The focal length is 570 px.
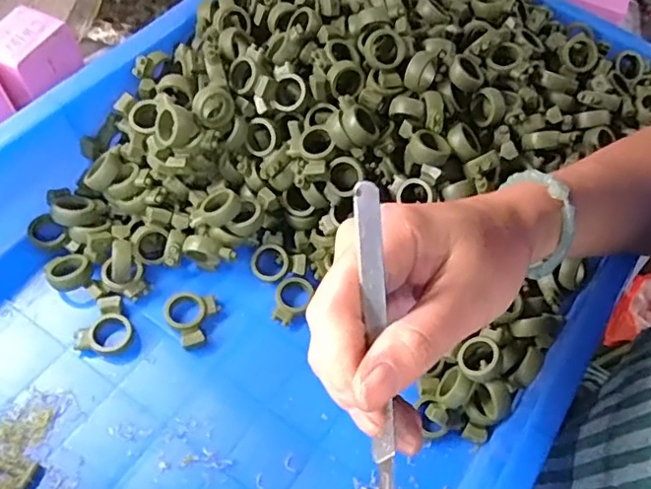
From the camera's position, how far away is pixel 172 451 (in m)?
0.352

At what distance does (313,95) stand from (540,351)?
225 mm

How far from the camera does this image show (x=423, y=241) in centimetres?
22.1

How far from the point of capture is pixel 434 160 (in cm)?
36.2

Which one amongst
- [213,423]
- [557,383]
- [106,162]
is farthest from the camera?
[106,162]

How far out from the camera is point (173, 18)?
434 millimetres

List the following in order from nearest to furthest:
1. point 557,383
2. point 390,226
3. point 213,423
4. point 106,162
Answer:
point 390,226
point 557,383
point 213,423
point 106,162

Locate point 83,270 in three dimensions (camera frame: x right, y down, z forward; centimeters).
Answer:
(-15.7, 1.7, 39.1)

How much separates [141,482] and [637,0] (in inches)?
26.59

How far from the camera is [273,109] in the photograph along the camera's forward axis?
0.399m

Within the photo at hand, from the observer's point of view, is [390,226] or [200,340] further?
[200,340]

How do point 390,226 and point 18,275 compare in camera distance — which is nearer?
point 390,226

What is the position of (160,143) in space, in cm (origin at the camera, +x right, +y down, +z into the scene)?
(-10.6, -6.6, 38.4)

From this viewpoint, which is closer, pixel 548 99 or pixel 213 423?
pixel 213 423

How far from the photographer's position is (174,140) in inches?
14.98

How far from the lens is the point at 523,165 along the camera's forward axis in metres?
0.374

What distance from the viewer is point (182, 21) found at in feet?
1.421

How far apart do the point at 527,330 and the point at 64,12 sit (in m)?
0.440

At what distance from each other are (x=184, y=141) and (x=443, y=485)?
0.896 feet

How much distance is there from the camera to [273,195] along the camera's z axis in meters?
0.396

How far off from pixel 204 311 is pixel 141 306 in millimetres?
43

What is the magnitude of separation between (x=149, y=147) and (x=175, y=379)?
152 mm

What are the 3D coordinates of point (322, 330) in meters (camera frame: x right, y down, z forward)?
(-0.001, 0.031, 0.208)
